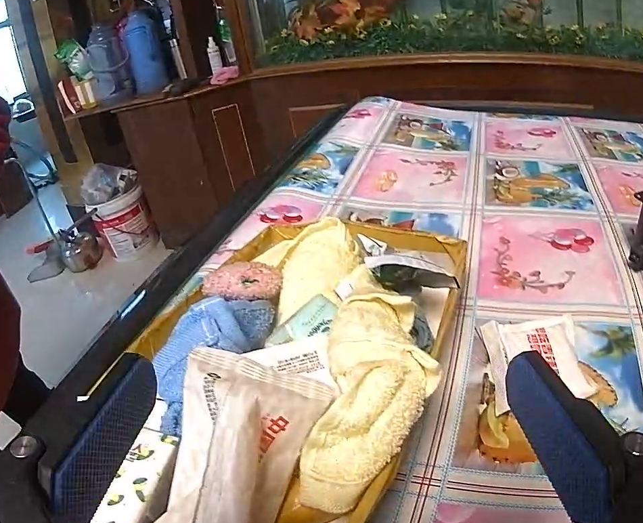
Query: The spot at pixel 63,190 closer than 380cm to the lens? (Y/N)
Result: Y
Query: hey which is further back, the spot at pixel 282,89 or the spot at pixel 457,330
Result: the spot at pixel 282,89
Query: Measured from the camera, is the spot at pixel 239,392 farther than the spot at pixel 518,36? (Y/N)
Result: N
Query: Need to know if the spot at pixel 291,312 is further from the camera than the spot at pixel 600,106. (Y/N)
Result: N
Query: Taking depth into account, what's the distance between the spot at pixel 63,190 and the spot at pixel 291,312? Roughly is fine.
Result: 244cm
